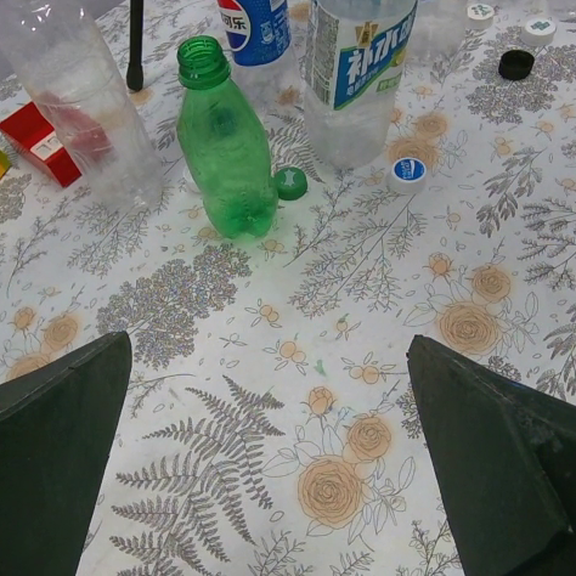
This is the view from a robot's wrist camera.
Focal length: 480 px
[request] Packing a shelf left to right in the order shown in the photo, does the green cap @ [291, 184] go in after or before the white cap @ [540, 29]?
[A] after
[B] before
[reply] B
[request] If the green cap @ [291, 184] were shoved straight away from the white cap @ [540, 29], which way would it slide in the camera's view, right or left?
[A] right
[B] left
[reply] B
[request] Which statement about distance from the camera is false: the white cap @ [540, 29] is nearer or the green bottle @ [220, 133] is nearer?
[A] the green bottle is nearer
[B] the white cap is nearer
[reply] B
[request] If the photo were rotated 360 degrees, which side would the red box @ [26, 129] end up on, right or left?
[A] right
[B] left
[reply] B
